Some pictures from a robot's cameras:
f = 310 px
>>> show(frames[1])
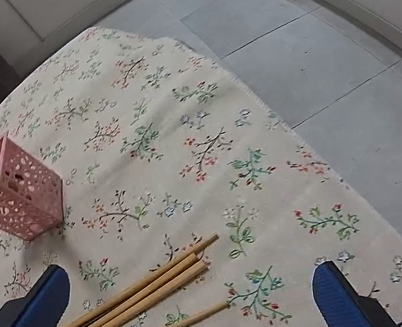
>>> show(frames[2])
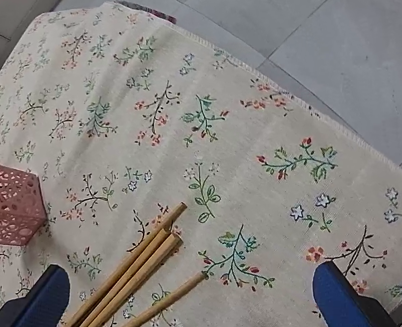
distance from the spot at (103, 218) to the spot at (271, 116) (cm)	17.6
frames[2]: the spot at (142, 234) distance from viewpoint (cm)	25.1
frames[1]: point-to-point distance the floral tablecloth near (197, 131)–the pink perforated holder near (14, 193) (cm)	20.2
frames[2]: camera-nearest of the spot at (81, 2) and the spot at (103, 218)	spot at (103, 218)
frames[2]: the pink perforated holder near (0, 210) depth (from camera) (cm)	27.4
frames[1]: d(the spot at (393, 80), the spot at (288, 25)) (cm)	33.3
